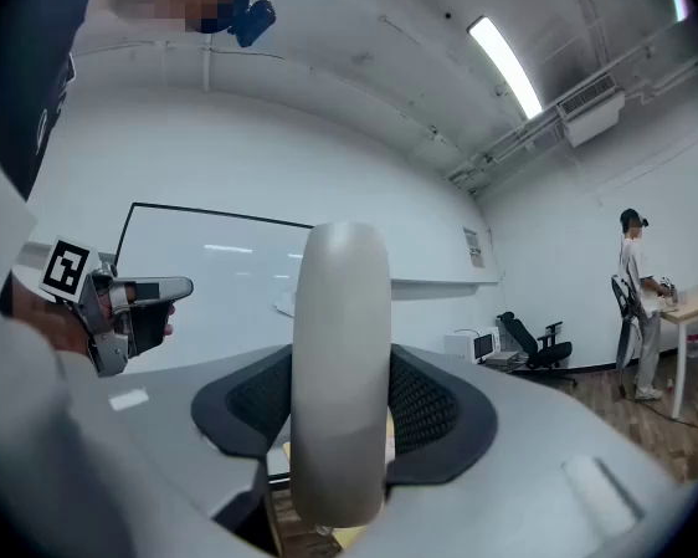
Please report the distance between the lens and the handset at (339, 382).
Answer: 8 cm
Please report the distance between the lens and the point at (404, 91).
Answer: 143 cm
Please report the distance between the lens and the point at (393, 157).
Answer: 193 cm
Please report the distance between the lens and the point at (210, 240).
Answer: 77 cm
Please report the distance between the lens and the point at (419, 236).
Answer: 175 cm
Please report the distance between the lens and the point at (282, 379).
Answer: 8 cm
